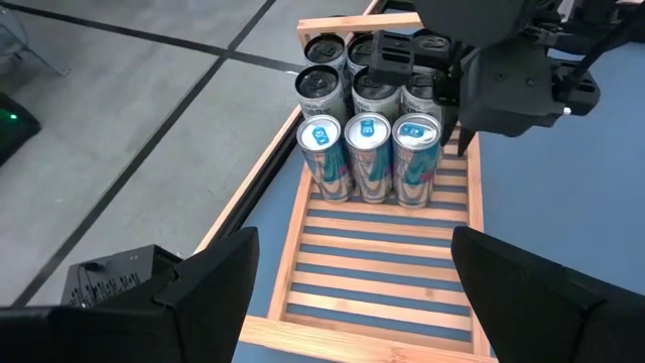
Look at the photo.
Operator: If columns are counted from the image's left edge, is the blue-tabbed can seen at 417,126's column number minus the silver dark-topped can seen at 318,85's negative or positive?
Robot: positive
Operator: Seen from the camera, does reaching the silver dark-topped can seen at 318,85 from its right put the hand between the blue-tabbed can seen at 417,126 and the silver dark-topped can seen at 318,85?
Robot: yes
